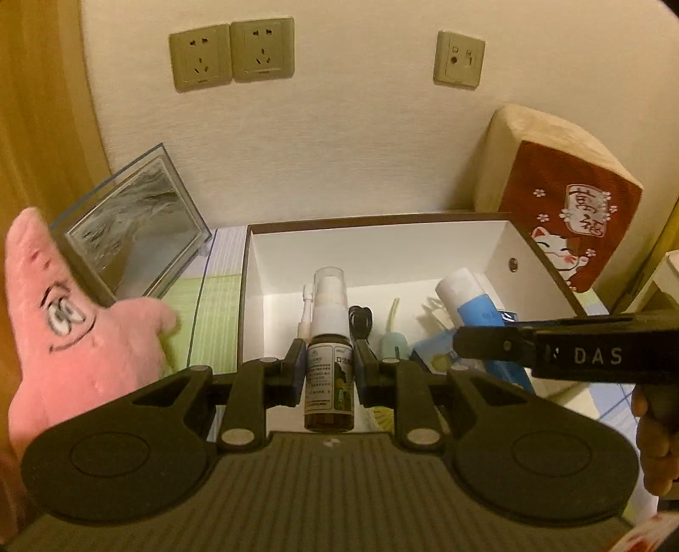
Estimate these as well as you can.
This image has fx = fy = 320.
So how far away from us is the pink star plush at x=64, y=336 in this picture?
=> 7.4 inches.
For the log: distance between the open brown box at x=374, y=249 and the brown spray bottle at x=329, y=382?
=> That's roughly 10.9 inches.
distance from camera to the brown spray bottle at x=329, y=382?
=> Estimated at 4.8 inches.
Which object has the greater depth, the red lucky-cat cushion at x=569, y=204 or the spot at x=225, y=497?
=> The red lucky-cat cushion at x=569, y=204 is deeper.
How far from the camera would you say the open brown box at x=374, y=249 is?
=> Looks like 15.1 inches.
